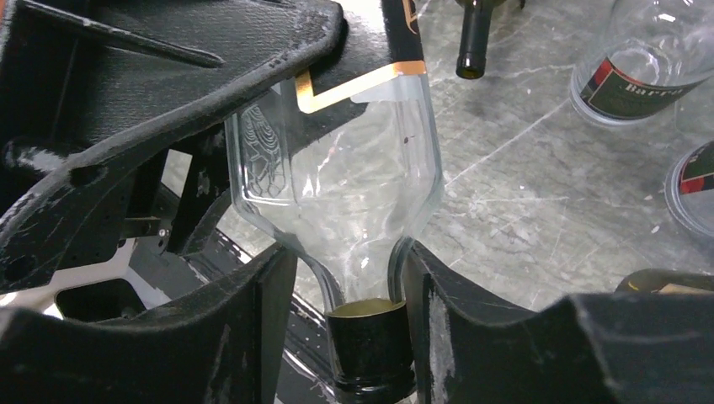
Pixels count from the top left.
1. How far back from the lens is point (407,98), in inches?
4.0 inches
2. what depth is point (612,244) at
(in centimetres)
36.6 centimetres
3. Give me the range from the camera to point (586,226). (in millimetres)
374 millimetres
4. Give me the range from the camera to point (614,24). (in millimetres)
274 millimetres
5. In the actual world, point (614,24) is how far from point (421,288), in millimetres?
295 millimetres
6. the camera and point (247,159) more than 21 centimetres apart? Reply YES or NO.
NO
